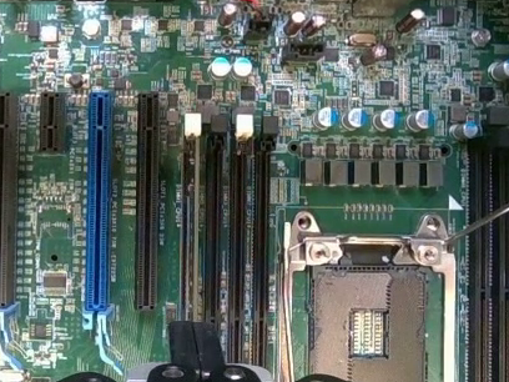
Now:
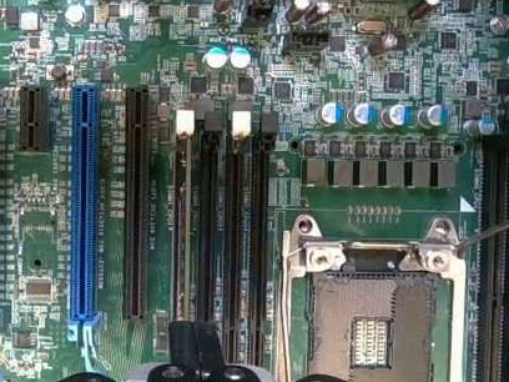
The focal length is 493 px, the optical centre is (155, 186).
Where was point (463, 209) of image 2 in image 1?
[451, 206]
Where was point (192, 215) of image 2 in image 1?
[200, 212]
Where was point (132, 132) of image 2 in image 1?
[144, 135]
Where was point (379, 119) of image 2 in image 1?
[372, 123]
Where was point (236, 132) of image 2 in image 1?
[240, 134]
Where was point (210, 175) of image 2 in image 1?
[215, 174]
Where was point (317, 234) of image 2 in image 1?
[316, 230]
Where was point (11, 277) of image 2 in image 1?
[29, 271]
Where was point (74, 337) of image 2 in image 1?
[89, 326]
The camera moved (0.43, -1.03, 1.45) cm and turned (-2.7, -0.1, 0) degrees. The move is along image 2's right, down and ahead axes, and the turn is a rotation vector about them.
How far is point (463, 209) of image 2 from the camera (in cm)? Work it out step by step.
Same point in image 1: (451, 206)
Lens distortion: small
Without the rotation = (451, 206) rotated by (2.7, 0.1, 0) degrees = (452, 183)
Disparity in y = 183 − 209 = -26 px
Pixels from centre = 183 − 186 = -3 px
Depth = (focal length × move down − pixels from centre × move ahead) ÷ disparity = (493 × (-1.03) − (-3) × 1.45) ÷ (-26) = (-507.79 − (-4.35)) ÷ (-26) = -503.44 ÷ (-26) = 19.4 cm
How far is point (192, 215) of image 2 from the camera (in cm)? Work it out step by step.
Same point in image 1: (200, 212)
Lens distortion: small
Without the rotation = (200, 212) rotated by (2.7, 0.1, 0) degrees = (201, 189)
Disparity in y = 189 − 215 = -26 px
Pixels from centre = 189 − 186 = 3 px
Depth = (focal length × move down − pixels from centre × move ahead) ÷ disparity = (493 × (-1.03) − 3 × 1.45) ÷ (-26) = (-507.79 − 4.35) ÷ (-26) = -512.14 ÷ (-26) = 19.7 cm
